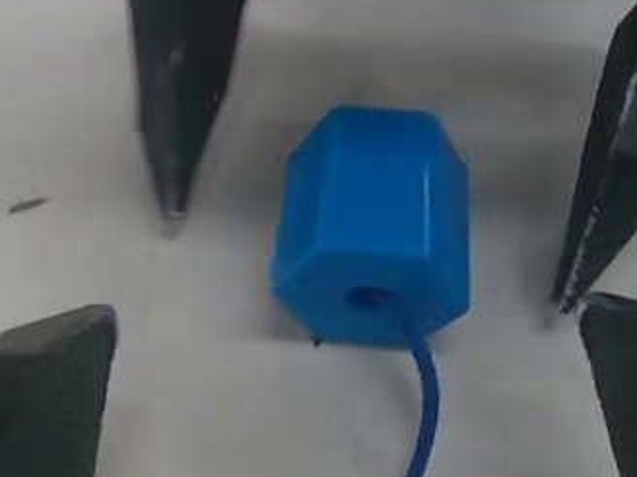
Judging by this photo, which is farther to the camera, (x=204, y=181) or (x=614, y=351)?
(x=204, y=181)

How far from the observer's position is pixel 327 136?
127 mm

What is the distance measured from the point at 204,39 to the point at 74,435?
0.082m

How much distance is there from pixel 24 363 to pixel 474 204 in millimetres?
97

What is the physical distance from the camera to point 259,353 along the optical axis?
0.423 feet

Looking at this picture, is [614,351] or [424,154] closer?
[614,351]

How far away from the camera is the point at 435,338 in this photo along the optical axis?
132mm

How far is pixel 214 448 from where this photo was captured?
0.119 metres

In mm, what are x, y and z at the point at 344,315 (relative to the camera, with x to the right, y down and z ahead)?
(4, 12, 124)

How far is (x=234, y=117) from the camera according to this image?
0.161 m

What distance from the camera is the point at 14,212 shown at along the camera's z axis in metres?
0.146

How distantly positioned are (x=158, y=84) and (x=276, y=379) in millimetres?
55

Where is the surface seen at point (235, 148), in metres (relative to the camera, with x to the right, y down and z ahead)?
(-0.017, -0.018, 0.156)

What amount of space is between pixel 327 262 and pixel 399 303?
1.4 centimetres

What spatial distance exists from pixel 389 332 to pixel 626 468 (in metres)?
0.044

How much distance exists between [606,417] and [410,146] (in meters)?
0.051

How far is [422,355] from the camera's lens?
0.398ft

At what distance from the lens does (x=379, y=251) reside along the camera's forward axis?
0.366 ft

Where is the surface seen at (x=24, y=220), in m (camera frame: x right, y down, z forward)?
(-0.057, -0.004, 0.145)

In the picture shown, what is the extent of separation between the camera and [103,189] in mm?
149

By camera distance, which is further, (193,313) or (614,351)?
(193,313)
